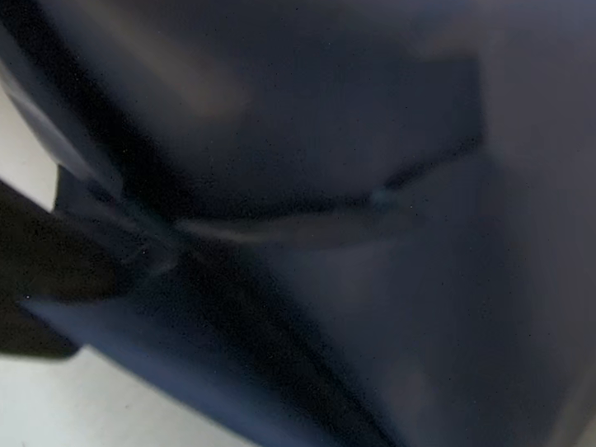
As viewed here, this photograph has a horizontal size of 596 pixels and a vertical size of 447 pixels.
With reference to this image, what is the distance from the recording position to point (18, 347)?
79 mm

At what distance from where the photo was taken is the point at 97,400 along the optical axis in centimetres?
15.8

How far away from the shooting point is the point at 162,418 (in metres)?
0.147

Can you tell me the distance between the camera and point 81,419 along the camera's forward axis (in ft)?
0.515
